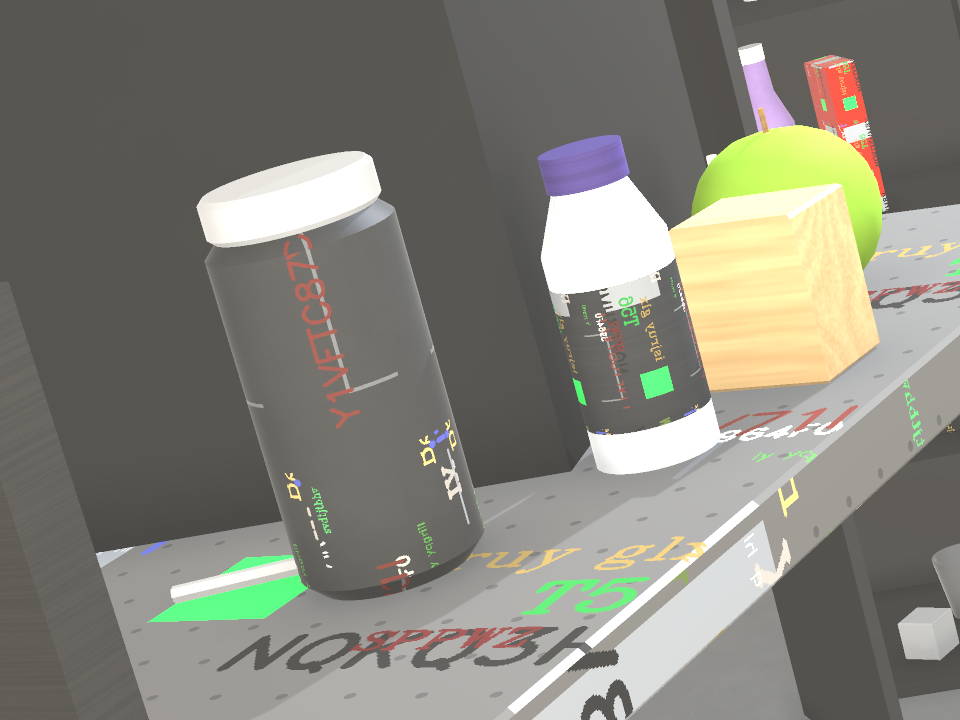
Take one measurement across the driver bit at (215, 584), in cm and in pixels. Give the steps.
True span: about 4.6 cm
Opposite edges: (171, 595), (295, 566)
Span in the image = sqrt((295 - 171)^2 + (595 - 566)^2) = 127 px
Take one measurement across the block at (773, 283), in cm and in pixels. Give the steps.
True span: about 7.6 cm
Opposite edges: (752, 194), (797, 385)
Span in the image = sqrt((797 - 752)^2 + (385 - 194)^2) = 196 px
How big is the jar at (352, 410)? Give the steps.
True span: about 14.6 cm
Opposite edges: (278, 166), (406, 589)
Span in the image = sqrt((406 - 278)^2 + (589 - 166)^2) = 442 px
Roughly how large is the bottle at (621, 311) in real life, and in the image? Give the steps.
True span: about 11.8 cm
Opposite edges: (577, 141), (662, 467)
Span in the image = sqrt((662 - 577)^2 + (467 - 141)^2) = 337 px
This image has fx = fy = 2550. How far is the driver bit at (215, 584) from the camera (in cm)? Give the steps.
Distance = focal length * true span / span in the image = 2550 * 4.6 / 127 = 92.4 cm
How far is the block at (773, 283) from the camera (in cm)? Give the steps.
Distance = focal length * true span / span in the image = 2550 * 7.6 / 196 = 98.9 cm
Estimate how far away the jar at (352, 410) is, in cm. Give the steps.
Distance = focal length * true span / span in the image = 2550 * 14.6 / 442 = 84.2 cm
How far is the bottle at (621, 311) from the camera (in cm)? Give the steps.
Distance = focal length * true span / span in the image = 2550 * 11.8 / 337 = 89.3 cm
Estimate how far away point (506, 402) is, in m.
0.919
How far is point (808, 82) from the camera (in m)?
2.946
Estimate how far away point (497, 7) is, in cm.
93.6
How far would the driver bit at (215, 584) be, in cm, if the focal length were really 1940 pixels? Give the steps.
Distance = focal length * true span / span in the image = 1940 * 4.6 / 127 = 70.3 cm
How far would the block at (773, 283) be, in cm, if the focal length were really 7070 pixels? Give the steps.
Distance = focal length * true span / span in the image = 7070 * 7.6 / 196 = 274.1 cm
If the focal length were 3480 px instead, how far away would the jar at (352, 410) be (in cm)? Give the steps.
Distance = focal length * true span / span in the image = 3480 * 14.6 / 442 = 115.0 cm
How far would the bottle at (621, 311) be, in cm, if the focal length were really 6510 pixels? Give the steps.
Distance = focal length * true span / span in the image = 6510 * 11.8 / 337 = 227.9 cm
